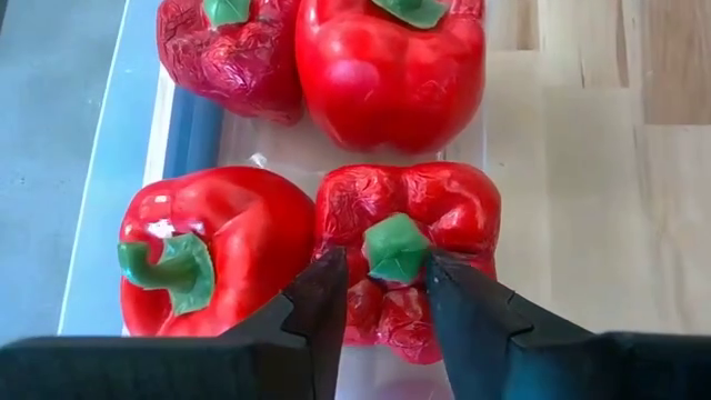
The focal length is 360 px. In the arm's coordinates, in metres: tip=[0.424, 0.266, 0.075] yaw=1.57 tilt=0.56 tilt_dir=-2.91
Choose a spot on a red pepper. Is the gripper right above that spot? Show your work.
Red pepper: pixel (406, 250)
Spot straight below the gripper: (391, 265)
Offset right in the image: about 0.005 m
Offset up in the image: about 0.004 m
Image right, in the arm's axes = (cos(yaw), sin(yaw)) = (cos(1.57), sin(1.57)) = (0.001, 1.000)
Image up, in the arm's axes = (-sin(yaw), cos(yaw)) = (-1.000, 0.001)
Move = offset right * image right + offset up * image up = 0.005 * (0.001, 1.000) + 0.004 * (-1.000, 0.001) = (-0.004, 0.005) m
New position = tip + move = (0.424, 0.266) + (-0.004, 0.005) = (0.420, 0.271) m
Distance to move = sqrt((-0.004)^2 + 0.005^2) = 0.006 m
Lined up (within 0.02 m)? 0.006 < 0.02, so yes
